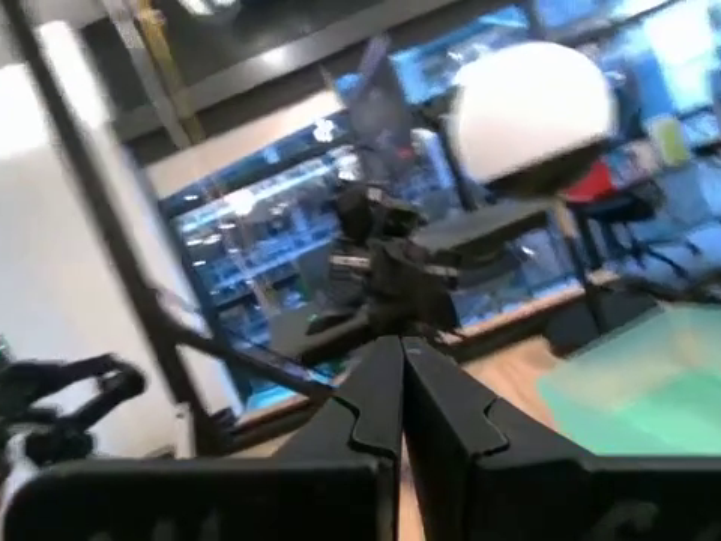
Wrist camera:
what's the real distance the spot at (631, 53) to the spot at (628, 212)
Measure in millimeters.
1375
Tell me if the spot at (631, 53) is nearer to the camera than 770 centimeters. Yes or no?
Yes
